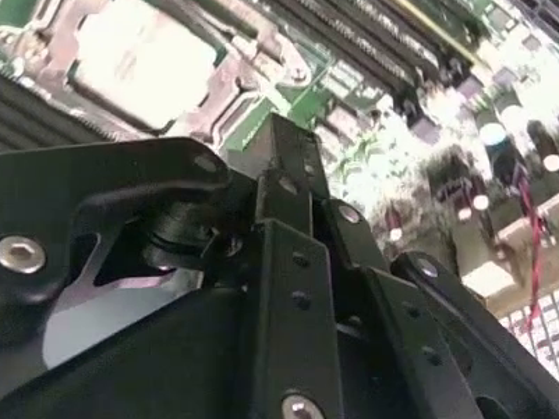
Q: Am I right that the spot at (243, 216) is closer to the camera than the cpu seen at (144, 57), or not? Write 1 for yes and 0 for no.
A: 1
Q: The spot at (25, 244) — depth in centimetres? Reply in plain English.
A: 7.1cm or so.
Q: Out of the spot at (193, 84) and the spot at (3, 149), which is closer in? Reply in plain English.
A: That would be the spot at (193, 84).
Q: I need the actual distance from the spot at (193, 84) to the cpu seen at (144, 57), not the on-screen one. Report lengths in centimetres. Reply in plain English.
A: Close to 2.0cm.
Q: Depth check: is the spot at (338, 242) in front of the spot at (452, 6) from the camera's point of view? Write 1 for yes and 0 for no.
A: 1
